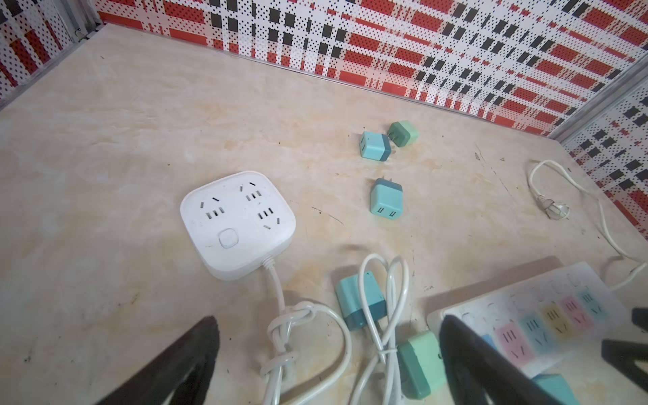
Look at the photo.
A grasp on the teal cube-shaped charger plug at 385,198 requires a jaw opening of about 1.8 inches.
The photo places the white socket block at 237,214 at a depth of 9.3 inches.
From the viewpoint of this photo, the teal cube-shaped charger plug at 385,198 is 12.4 inches away.
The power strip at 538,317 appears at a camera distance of 10.5 inches.
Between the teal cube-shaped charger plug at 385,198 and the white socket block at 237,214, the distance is 7.5 inches.
